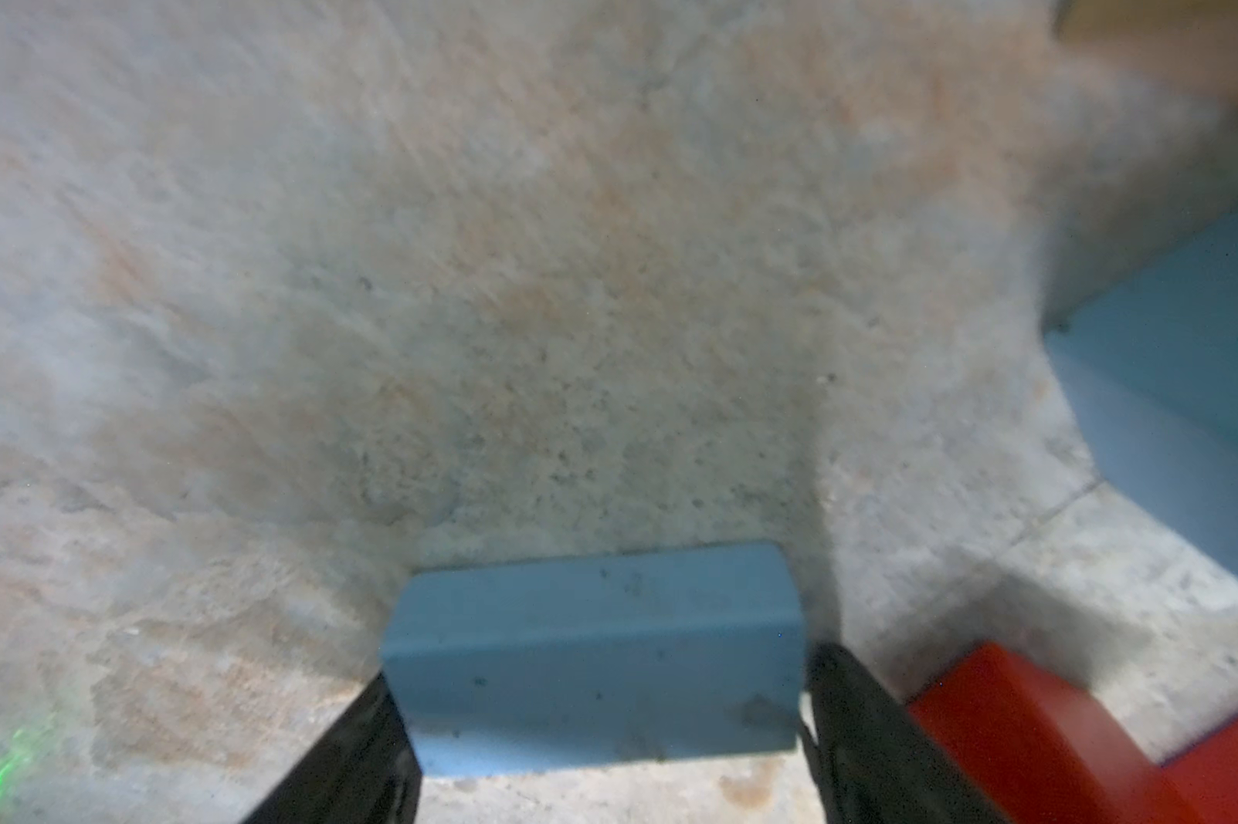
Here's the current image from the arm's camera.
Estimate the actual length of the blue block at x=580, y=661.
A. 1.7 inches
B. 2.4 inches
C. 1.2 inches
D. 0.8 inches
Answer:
B
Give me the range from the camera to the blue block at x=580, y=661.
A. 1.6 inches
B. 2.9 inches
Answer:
B
